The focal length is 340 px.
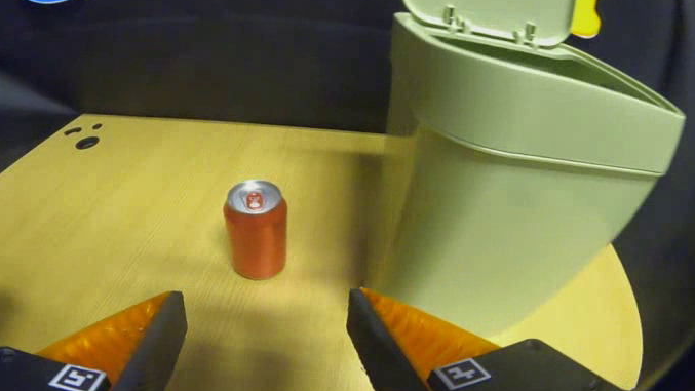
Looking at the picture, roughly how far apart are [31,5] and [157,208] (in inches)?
21.05

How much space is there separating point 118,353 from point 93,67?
668 mm

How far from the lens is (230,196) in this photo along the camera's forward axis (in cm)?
30.2

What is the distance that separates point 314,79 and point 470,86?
43.2cm

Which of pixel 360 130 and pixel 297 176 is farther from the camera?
pixel 360 130

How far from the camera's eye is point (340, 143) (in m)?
0.606

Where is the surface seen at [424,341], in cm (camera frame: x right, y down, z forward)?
(3.2, 6.1, 10.9)

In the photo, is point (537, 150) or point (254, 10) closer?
point (537, 150)

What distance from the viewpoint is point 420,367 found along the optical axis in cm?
9.2

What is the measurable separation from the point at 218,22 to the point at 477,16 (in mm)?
379

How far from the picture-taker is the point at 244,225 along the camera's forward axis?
29.8 centimetres

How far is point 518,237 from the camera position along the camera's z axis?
19.4cm

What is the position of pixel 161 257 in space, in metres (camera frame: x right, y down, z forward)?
(-0.222, 0.093, 0.353)

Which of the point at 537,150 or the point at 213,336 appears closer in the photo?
the point at 537,150

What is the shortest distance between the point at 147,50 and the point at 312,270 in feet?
1.631

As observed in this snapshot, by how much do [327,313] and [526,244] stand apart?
21.6 centimetres

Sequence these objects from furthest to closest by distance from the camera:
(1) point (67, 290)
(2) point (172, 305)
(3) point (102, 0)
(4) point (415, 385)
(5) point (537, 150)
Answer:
(3) point (102, 0)
(1) point (67, 290)
(5) point (537, 150)
(2) point (172, 305)
(4) point (415, 385)

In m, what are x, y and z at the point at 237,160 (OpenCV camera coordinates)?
(-0.187, -0.067, 0.536)

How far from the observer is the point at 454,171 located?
168 mm

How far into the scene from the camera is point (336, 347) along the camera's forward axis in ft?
0.979

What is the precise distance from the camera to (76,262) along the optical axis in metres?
0.310

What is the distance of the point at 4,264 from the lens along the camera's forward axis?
0.258 metres

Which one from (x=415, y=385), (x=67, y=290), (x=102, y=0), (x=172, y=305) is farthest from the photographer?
(x=102, y=0)
